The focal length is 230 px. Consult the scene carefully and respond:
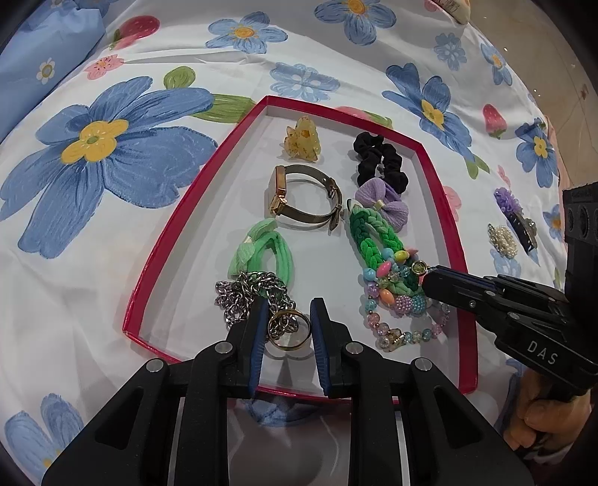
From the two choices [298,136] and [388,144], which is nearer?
[298,136]

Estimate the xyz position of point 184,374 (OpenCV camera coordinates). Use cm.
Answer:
(-3.7, 4.5, 6.7)

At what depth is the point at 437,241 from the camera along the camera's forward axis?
7.35 inches

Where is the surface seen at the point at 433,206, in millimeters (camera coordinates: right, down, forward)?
(151, -41, 203)

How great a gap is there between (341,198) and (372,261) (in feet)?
0.197

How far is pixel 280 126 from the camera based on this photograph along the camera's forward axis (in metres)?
0.242

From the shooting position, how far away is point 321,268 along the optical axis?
154mm

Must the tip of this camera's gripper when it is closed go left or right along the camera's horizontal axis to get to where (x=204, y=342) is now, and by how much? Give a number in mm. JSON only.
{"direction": "left", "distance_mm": 45}

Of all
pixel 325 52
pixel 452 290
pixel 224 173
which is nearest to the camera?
pixel 452 290

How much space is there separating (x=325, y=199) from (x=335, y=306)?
92mm

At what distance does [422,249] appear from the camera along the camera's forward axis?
182 mm

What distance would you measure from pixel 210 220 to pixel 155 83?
0.835 ft

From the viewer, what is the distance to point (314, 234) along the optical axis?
16.8cm

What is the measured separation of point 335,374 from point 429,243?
17.2cm

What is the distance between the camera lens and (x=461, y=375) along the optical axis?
0.108 metres

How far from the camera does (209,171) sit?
0.160 m

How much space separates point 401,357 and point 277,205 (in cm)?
13.5

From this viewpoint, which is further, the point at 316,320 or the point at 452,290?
the point at 452,290

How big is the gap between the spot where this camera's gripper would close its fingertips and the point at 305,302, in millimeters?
14

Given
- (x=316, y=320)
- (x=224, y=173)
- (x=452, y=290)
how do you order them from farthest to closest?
(x=224, y=173)
(x=452, y=290)
(x=316, y=320)

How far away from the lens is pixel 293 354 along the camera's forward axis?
119 millimetres

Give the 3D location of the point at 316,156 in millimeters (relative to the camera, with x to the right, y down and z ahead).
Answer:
(28, -89, 216)

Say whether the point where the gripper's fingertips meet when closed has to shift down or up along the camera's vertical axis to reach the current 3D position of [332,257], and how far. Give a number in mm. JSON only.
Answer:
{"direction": "up", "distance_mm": 27}

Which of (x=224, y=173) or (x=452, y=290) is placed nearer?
(x=452, y=290)

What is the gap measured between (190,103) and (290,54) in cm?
22.3

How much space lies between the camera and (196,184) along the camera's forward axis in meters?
0.144

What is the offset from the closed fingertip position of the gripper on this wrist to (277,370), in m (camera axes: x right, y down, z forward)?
(-0.006, 0.033, -0.018)
